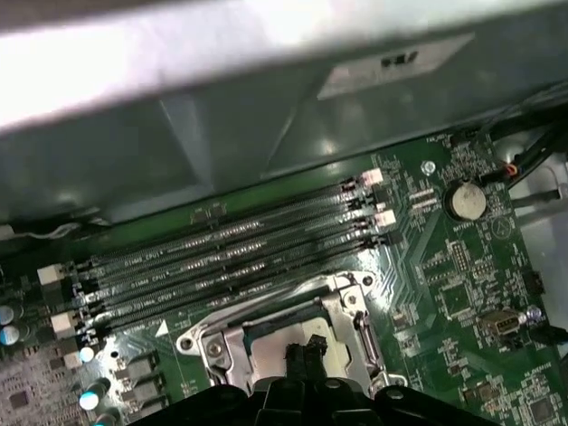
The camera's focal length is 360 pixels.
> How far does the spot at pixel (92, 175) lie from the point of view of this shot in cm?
9.7 centimetres
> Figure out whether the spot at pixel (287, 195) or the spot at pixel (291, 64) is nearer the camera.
The spot at pixel (291, 64)
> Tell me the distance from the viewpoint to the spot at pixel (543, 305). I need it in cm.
20.2 centimetres
